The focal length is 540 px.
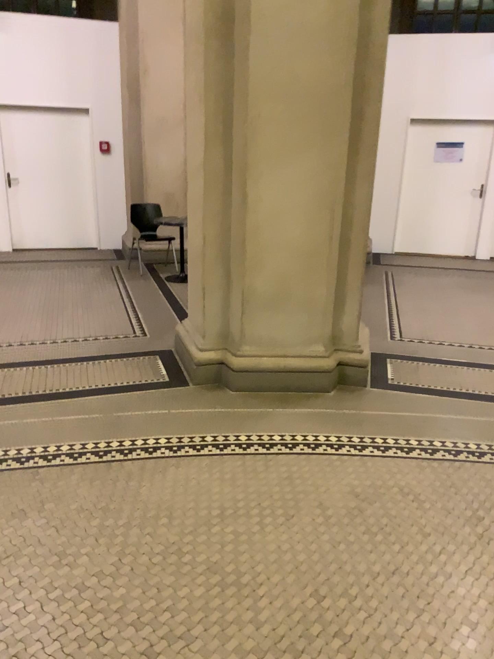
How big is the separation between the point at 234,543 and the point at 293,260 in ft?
5.92

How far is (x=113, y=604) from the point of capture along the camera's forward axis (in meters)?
1.85

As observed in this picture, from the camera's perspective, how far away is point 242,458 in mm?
2793

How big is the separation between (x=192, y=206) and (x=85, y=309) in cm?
177

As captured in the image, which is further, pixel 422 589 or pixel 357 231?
pixel 357 231

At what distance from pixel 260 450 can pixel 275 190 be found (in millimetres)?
1519

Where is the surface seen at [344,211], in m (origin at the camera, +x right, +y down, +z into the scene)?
(0.61, -0.69, 3.36)

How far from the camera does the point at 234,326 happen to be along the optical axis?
11.7 ft

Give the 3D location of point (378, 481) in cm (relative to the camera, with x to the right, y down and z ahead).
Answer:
(64, 76, 261)

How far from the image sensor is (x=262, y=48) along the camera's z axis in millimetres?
3023

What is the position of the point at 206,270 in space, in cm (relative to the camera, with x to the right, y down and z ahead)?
(-27, -35, 362)

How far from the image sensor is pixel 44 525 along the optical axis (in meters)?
2.25

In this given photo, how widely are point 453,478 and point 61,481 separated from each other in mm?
1875

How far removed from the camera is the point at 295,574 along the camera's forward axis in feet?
6.60

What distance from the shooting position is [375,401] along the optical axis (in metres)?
3.47

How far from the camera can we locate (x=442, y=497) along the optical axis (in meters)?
2.50

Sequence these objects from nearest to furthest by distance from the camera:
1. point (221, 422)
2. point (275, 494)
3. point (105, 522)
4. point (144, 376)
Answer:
point (105, 522) < point (275, 494) < point (221, 422) < point (144, 376)

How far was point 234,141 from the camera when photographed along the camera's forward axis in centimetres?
322

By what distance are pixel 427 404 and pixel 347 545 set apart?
1.54 meters

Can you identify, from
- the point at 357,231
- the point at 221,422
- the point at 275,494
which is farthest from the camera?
the point at 357,231

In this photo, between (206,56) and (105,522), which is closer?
(105,522)

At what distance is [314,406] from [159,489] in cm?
118
